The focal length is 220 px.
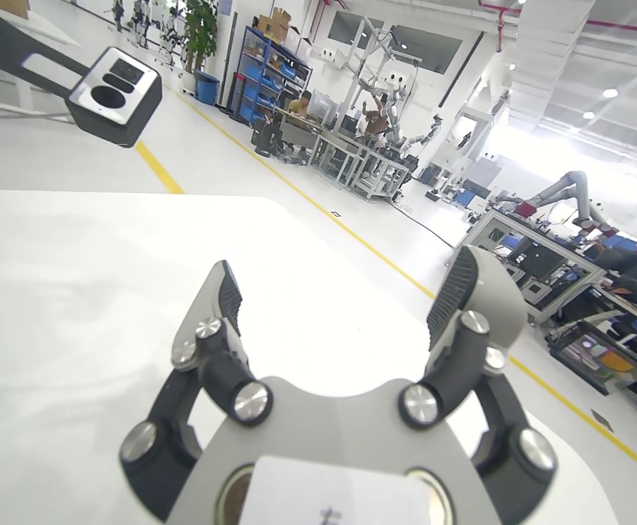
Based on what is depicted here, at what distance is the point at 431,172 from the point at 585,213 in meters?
4.27

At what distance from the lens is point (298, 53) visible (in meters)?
4.35

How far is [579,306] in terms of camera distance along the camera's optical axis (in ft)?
7.89

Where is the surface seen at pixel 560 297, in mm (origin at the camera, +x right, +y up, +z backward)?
(2507, -581, -2501)

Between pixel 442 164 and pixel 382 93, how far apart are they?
3.25 m

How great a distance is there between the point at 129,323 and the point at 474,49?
7.75 metres

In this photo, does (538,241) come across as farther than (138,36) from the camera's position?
No

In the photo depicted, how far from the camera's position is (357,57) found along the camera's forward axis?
12.622 feet

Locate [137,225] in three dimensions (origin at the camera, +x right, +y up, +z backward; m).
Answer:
(-0.375, 0.038, -0.415)

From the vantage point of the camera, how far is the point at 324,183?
3834mm

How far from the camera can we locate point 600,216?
2.53 m

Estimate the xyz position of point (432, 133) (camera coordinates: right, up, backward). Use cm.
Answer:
(183.3, 216.4, -425.9)

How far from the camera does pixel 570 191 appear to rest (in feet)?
8.88

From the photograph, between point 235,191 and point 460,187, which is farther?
point 460,187

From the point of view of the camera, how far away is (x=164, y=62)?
4.71 meters

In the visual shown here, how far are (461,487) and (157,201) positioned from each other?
64.0cm

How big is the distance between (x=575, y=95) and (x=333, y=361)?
7.40 metres

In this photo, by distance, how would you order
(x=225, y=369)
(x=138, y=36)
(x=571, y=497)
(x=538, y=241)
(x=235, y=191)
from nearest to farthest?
(x=225, y=369)
(x=571, y=497)
(x=235, y=191)
(x=538, y=241)
(x=138, y=36)

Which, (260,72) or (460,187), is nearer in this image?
(260,72)

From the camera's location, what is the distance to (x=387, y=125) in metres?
3.81

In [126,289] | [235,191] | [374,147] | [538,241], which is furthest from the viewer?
[374,147]

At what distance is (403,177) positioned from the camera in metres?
4.49

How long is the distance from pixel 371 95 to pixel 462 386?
15.861 ft
